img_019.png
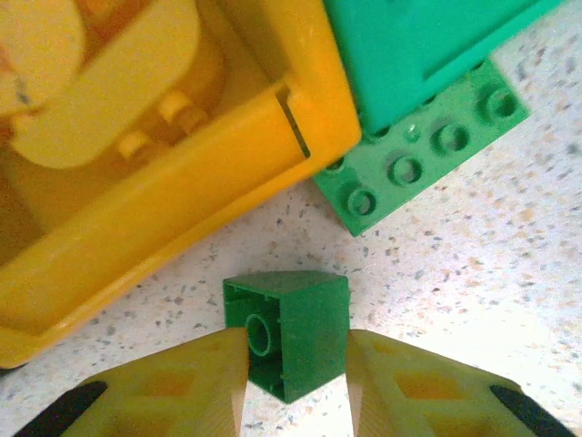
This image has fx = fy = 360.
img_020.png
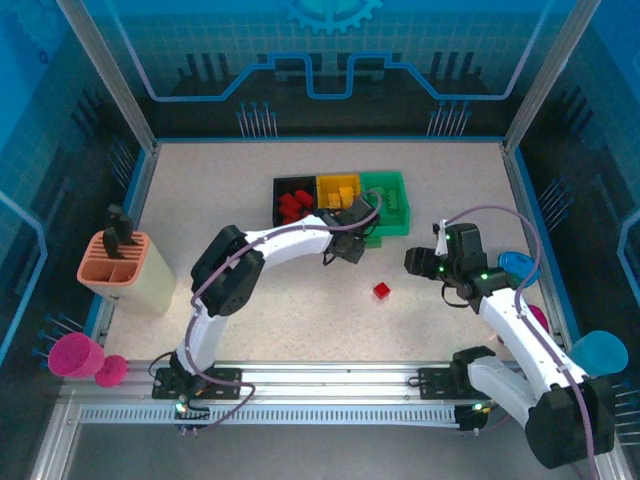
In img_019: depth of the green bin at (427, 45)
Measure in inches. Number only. 3.1
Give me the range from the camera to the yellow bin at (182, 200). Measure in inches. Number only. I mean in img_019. 3.5
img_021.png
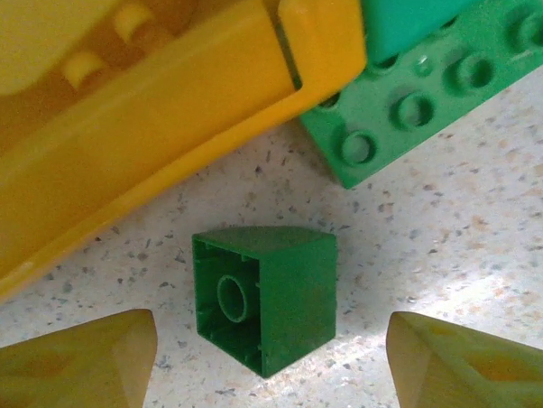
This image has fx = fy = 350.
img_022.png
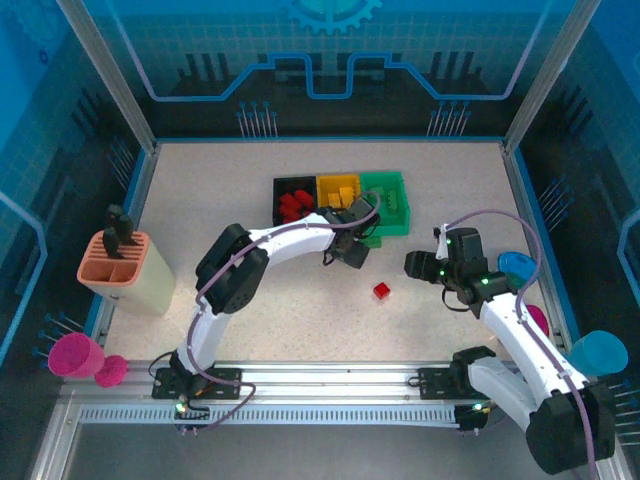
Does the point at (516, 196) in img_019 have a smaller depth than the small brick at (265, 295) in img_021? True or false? False.
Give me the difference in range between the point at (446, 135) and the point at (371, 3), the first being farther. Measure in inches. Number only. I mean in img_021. 1.8
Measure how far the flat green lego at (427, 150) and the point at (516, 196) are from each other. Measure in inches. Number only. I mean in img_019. 1.7
